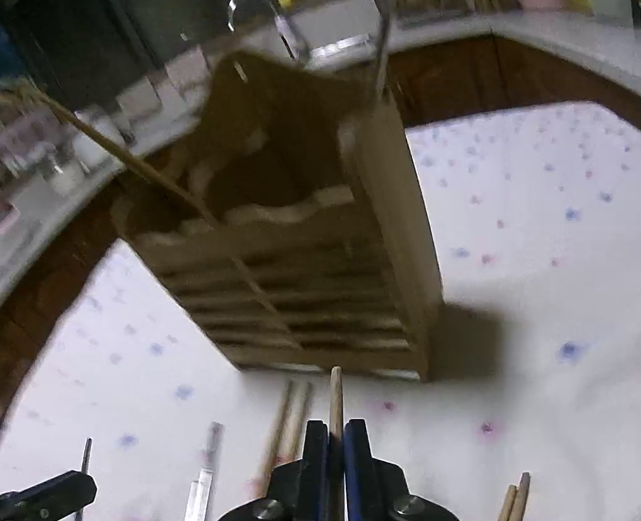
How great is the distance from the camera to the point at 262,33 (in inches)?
57.92

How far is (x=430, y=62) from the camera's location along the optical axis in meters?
1.02

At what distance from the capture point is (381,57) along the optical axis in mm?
147

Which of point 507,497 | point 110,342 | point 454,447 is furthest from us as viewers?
point 110,342

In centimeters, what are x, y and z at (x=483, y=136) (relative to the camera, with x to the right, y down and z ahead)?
(18.1, -14.8, 40.2)

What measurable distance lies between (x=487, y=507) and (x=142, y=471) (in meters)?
0.22

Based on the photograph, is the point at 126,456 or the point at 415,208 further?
the point at 126,456

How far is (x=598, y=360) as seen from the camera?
0.16 metres

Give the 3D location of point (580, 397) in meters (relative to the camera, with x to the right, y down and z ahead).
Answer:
(0.126, 0.060, 0.148)

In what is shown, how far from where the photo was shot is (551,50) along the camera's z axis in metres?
0.57

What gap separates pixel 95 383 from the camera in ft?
1.06

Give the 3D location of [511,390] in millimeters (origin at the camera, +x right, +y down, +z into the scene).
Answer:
(95, 61, 169)

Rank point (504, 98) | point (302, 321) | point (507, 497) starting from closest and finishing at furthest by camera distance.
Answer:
point (507, 497), point (302, 321), point (504, 98)

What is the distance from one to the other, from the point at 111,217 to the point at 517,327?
144.7 centimetres

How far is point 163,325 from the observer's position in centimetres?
34.8

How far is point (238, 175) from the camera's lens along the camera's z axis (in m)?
0.18

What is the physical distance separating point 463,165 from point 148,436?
364 mm

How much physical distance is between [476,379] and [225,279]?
0.456 ft

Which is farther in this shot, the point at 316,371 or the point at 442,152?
the point at 442,152

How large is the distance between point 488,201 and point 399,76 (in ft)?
2.99

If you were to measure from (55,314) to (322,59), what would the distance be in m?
1.18

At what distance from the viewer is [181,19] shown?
1593mm

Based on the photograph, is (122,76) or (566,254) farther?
(122,76)
